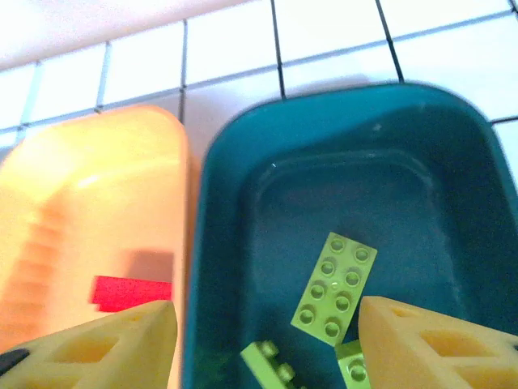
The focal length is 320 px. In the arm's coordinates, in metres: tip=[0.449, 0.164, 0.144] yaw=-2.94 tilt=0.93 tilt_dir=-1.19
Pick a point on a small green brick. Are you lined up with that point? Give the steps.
Small green brick: at (332, 295)
Going straight down, the gripper lands at: (309, 332)
Error right in the image ≈ 0.015 m
Error up in the image ≈ 0.020 m
Image right, in the arm's axes = (cos(yaw), sin(yaw)) = (cos(-2.94), sin(-2.94)) = (-0.980, -0.200)
Image up, in the arm's axes = (-sin(yaw), cos(yaw)) = (0.200, -0.980)
Move = error right * image right + error up * image up = 0.015 * (-0.980, -0.200) + 0.020 * (0.200, -0.980) = (-0.011, -0.023) m
Goal = tip + move = (0.449, 0.164) + (-0.011, -0.023) = (0.438, 0.141) m
Distance to move = sqrt((-0.011)^2 + (-0.023)^2) = 0.025 m
Lined up (within 0.02 m)? 0.025 >= 0.02, so no
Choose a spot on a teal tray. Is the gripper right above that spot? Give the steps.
Teal tray: at (396, 168)
Going straight down, the gripper lands at: (309, 332)
Error right in the image ≈ 0.070 m
Error up in the image ≈ 0.109 m
Image right, in the arm's axes = (cos(yaw), sin(yaw)) = (cos(-2.94), sin(-2.94)) = (-0.980, -0.200)
Image up, in the arm's axes = (-sin(yaw), cos(yaw)) = (0.200, -0.980)
Move = error right * image right + error up * image up = 0.070 * (-0.980, -0.200) + 0.109 * (0.200, -0.980) = (-0.047, -0.121) m
Goal = tip + move = (0.449, 0.164) + (-0.047, -0.121) = (0.402, 0.043) m
Distance to move = sqrt((-0.047)^2 + (-0.121)^2) = 0.130 m
Lined up (within 0.02 m)? 0.130 >= 0.02, so no
